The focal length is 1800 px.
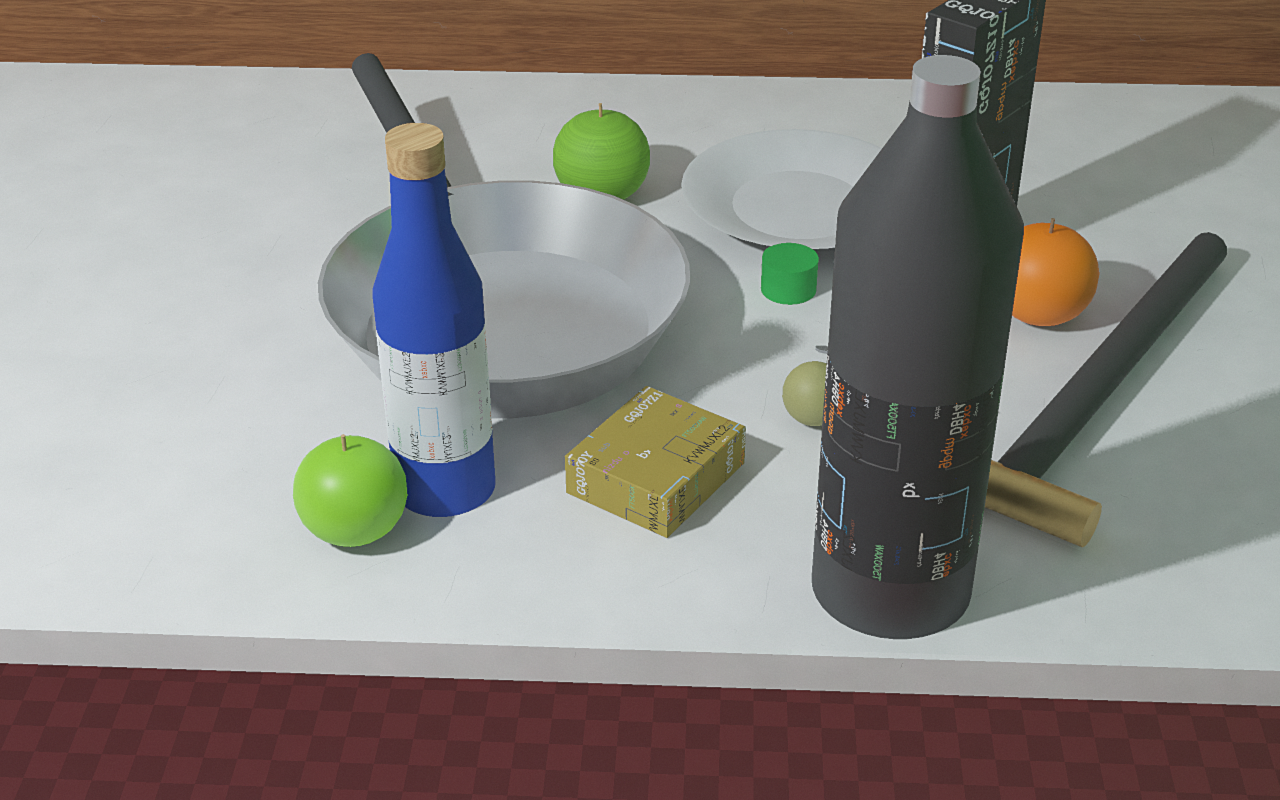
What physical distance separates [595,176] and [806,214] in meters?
0.155

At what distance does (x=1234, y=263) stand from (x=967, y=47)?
0.275 metres

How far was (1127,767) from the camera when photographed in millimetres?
1718

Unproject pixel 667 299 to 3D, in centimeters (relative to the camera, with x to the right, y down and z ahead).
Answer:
(1.8, -6.5, 117.6)

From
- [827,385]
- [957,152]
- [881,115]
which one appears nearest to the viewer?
[957,152]

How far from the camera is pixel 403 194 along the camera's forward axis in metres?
0.932

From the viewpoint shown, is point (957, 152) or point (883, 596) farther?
point (883, 596)

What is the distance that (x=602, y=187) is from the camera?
4.227 ft

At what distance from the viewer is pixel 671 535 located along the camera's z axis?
1028 millimetres

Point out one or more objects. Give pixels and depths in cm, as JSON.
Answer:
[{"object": "plate", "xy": [777, 184], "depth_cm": 133.7}, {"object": "ball", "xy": [805, 392], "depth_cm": 108.4}]

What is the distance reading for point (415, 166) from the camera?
92.0cm

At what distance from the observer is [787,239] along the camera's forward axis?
49.96 inches

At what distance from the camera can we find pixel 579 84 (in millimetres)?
1476

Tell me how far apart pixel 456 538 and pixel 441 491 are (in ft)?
0.093

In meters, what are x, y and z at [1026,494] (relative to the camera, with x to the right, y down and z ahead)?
(0.218, 0.053, 1.019)

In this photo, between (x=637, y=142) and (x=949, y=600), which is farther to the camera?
(x=637, y=142)

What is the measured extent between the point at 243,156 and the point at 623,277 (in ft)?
1.129

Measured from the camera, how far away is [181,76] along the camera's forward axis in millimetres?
1491
